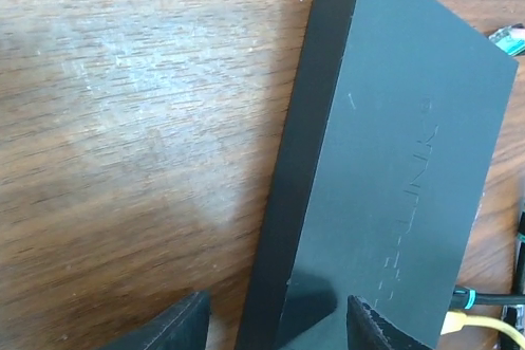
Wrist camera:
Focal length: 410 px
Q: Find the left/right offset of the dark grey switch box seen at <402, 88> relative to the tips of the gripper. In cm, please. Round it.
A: 5 centimeters right.
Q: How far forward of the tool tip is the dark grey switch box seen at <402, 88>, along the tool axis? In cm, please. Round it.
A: 6 centimeters.
